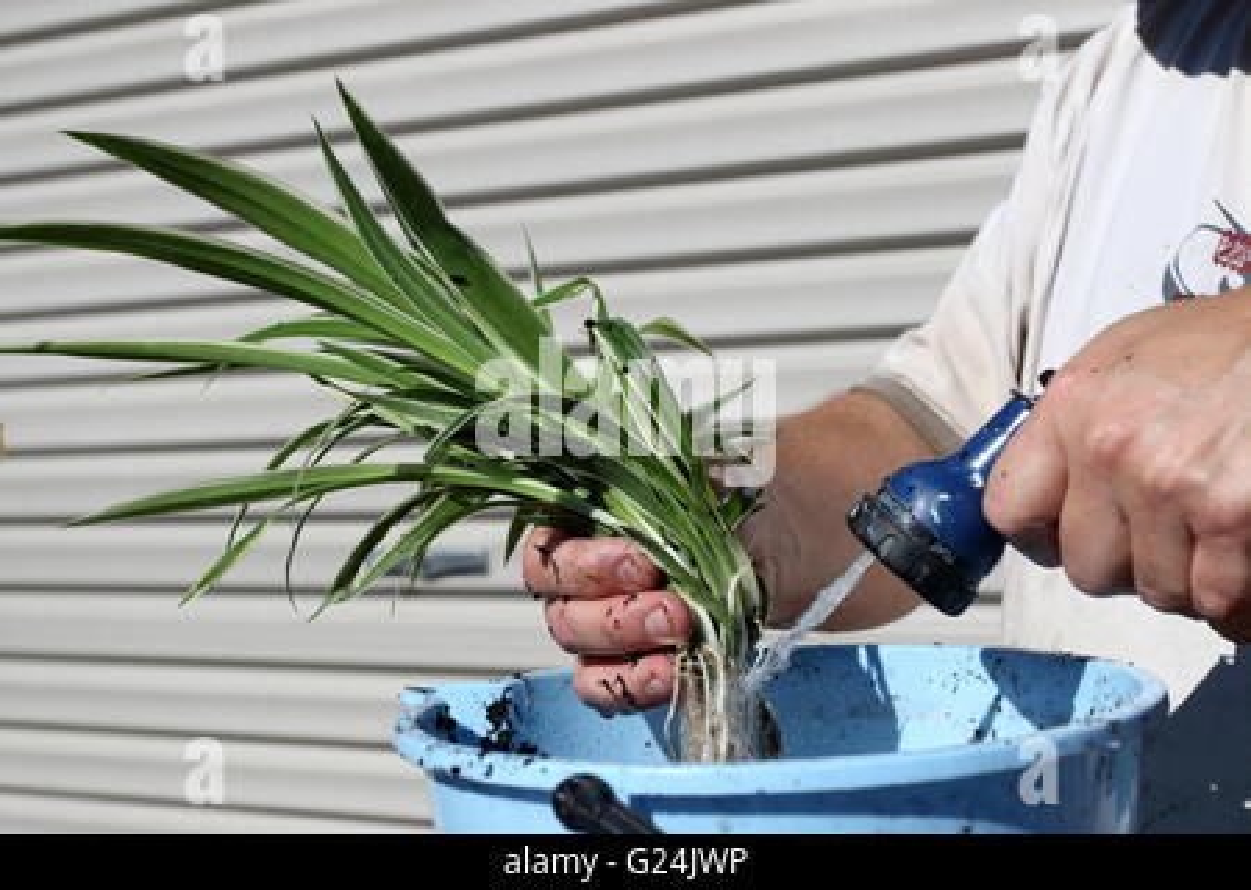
How far is pixel <827, 663> from me, looking through this camera? (in inches) A rough figure will do. -> Approx. 43 in.
Measure how far the blue hose nozzle at pixel <941, 515> and pixel <1241, 465> are from each other. (in inches) A rough figure will do. -> Approx. 5 in.
Estimate how far from the lens the blue hose nozzle is. (in inches) A rough figure will do. -> Approx. 39 in.
Work out how far pixel <432, 337> is from the camera's viewpoint. (in inches) A rough figure will do. -> Approx. 41 in.
Please estimate how far pixel <827, 663> lies from pixel <432, 337>. (in inches) A rough figure will do. -> Approx. 9 in.
